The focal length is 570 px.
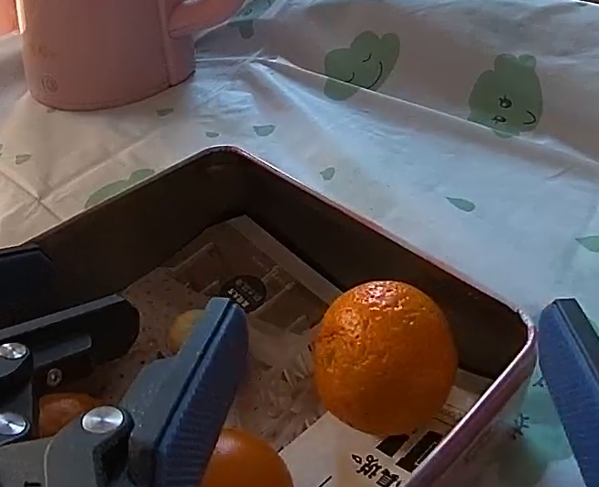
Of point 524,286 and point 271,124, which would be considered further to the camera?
point 271,124

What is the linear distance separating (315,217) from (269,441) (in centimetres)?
8.1

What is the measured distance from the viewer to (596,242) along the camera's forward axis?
0.225 m

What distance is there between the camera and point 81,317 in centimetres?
14.5

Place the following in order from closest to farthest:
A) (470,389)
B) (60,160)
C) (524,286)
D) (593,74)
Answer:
(470,389) < (524,286) < (593,74) < (60,160)

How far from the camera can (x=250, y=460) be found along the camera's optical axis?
0.138 m

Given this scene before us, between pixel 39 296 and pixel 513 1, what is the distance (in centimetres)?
31.1

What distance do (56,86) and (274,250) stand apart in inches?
9.22

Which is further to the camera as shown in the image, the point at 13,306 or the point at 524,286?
the point at 524,286

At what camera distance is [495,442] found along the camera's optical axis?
149 mm

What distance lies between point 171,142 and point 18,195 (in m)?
0.096

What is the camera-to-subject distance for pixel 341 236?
19.8 cm

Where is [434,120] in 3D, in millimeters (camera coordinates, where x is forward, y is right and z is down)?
(307, 76, -69)

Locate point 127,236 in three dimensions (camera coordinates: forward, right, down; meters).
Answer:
(0.219, -0.069, -0.001)

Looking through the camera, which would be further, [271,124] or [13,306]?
[271,124]

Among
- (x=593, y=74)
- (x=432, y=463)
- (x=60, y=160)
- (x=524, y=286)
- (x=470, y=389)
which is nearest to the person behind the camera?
(x=432, y=463)

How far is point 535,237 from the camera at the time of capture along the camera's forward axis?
0.231 metres

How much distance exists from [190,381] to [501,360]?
0.345 ft

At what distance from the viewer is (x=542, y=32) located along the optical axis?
0.294 m

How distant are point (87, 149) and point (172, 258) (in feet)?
0.420

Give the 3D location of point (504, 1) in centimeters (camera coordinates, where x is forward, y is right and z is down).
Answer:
(31.4, 12.7, -15.2)

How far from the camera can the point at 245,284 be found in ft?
0.746

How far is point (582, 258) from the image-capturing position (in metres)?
0.218
